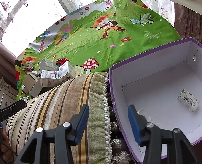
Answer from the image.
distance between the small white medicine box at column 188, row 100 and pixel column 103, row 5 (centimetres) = 70.9
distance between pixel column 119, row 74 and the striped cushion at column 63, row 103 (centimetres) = 17.5
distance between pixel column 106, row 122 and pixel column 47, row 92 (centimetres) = 17.7
